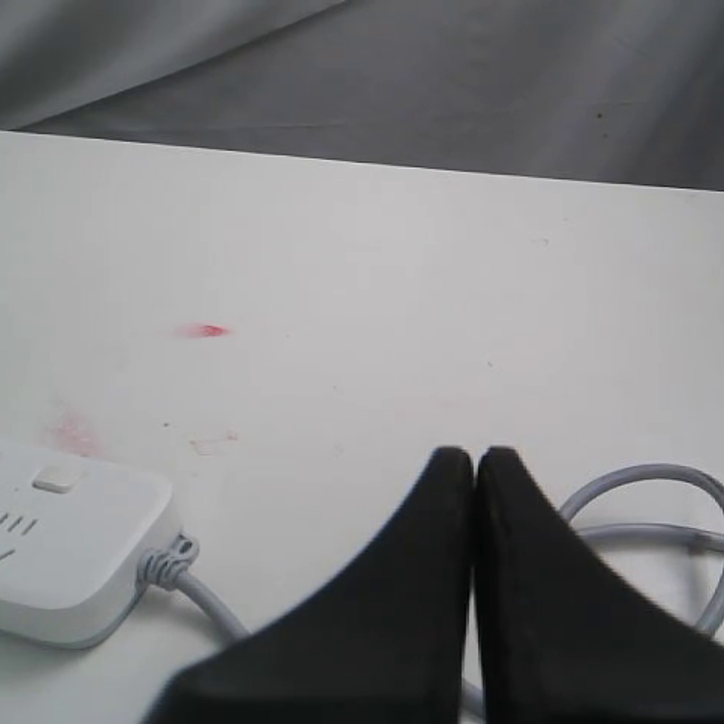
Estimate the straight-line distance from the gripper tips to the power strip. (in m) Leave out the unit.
0.235
